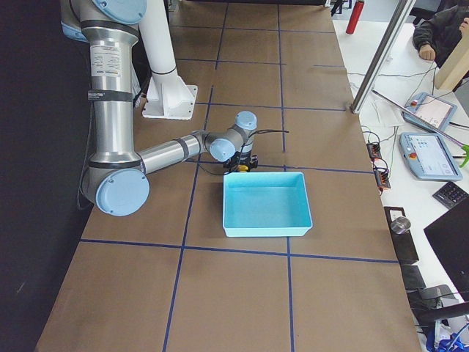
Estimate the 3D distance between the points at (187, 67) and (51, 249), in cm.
120.6
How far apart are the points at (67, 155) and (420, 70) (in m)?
2.16
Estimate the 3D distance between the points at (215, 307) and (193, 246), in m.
0.23
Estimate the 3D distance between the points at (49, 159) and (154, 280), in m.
0.57
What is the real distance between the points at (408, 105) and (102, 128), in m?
1.67
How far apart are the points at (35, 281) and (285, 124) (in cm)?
124.0
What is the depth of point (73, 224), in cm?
114.9
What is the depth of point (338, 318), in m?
0.89
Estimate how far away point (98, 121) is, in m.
0.60
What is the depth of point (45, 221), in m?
0.97
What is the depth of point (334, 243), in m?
1.03
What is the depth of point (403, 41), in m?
2.05
